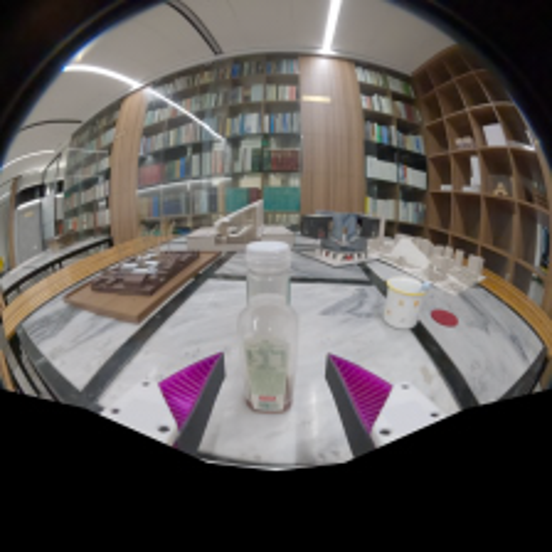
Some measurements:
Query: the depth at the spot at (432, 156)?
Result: about 183.7 centimeters
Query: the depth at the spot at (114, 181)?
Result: about 238.4 centimeters
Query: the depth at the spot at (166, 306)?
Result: about 49.6 centimeters
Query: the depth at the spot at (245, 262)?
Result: about 88.8 centimeters
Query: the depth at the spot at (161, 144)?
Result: about 220.7 centimeters
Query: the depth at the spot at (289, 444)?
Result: about 18.8 centimeters
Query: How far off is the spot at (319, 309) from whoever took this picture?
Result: about 50.8 centimeters
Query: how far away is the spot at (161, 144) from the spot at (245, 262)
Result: about 261.2 centimeters
